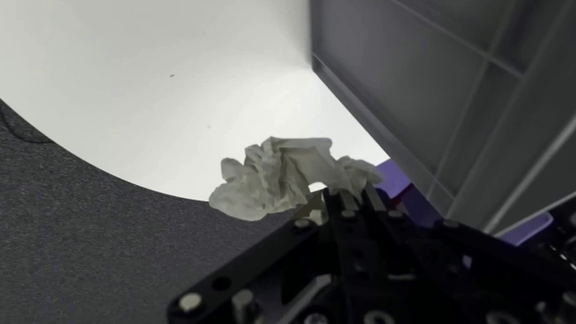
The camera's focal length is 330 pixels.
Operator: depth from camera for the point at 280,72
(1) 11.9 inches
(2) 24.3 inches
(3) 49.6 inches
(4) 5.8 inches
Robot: (2)
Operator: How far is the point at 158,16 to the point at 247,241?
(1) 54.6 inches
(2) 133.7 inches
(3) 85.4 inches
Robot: (3)
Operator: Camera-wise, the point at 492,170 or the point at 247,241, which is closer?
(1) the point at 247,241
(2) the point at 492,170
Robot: (2)
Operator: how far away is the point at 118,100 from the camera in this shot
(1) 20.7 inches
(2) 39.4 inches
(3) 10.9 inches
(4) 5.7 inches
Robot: (1)
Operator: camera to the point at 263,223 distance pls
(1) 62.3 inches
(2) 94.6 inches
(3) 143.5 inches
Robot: (2)
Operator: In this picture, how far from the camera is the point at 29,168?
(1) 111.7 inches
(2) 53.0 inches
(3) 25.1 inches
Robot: (2)
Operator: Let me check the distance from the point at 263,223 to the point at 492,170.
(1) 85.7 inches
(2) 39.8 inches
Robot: (1)
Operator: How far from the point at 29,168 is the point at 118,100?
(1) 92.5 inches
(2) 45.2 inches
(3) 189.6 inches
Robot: (2)
